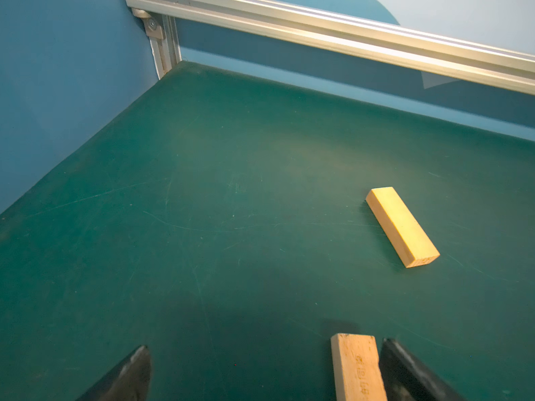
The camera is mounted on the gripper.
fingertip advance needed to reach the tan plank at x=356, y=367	0.9in
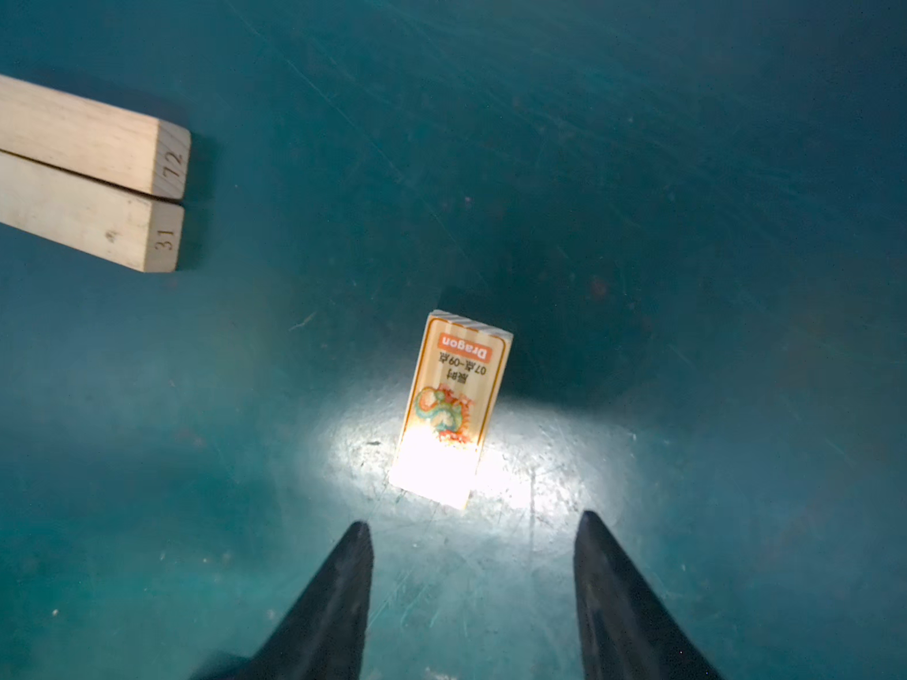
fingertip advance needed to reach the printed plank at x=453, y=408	1.7in
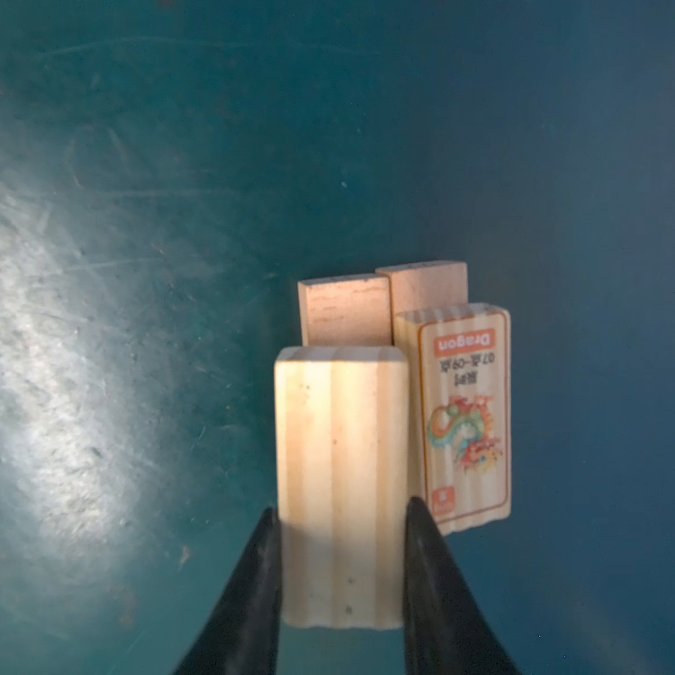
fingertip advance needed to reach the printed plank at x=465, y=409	0.8in
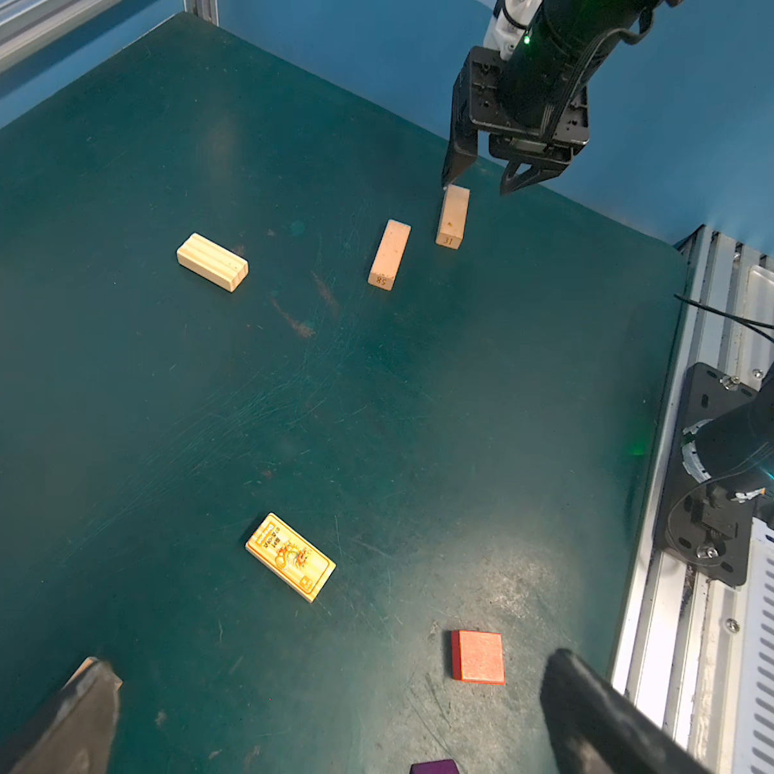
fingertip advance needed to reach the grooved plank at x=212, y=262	14.2in
